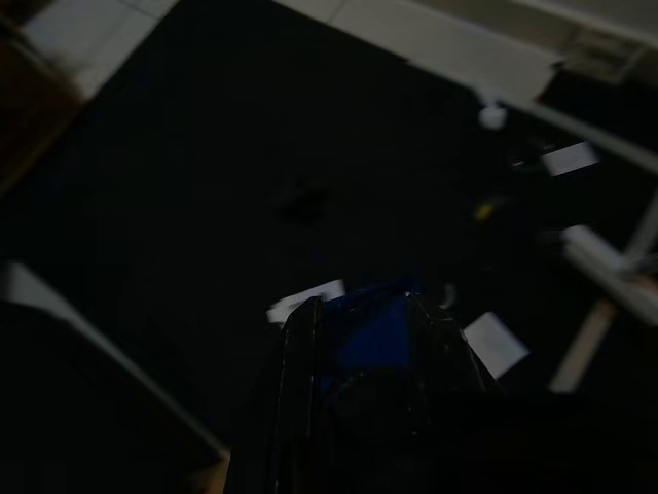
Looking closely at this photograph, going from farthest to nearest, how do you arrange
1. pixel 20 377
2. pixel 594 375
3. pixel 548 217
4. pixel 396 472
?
pixel 548 217 > pixel 594 375 > pixel 20 377 > pixel 396 472

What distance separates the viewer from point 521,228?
0.777 metres

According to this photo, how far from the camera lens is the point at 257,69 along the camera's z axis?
1000mm

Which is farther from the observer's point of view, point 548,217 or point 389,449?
point 548,217

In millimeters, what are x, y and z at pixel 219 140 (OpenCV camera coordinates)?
(-257, -238, 950)

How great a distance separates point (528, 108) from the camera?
33.60 inches

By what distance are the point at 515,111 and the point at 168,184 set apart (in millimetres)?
758

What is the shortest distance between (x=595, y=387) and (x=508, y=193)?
36.4cm

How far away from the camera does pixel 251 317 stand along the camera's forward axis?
32.01 inches

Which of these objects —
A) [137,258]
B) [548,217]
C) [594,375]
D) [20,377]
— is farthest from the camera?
[137,258]

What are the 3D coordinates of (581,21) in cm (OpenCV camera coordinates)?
(47.4, -42.7, 79.7)

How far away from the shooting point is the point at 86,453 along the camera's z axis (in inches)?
20.09

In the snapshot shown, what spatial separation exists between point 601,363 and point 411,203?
0.427 metres

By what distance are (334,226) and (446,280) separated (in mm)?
239

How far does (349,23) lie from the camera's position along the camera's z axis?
1.006m

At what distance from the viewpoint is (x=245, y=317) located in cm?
81.5

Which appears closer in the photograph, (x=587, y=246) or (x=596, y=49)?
(x=587, y=246)

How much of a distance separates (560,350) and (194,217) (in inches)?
29.39

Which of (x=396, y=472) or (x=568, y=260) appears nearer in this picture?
(x=396, y=472)

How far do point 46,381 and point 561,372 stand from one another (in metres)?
0.800

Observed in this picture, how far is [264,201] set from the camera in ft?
2.901

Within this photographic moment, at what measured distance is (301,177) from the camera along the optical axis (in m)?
0.832

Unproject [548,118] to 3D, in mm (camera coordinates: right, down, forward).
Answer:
(432, -254, 839)
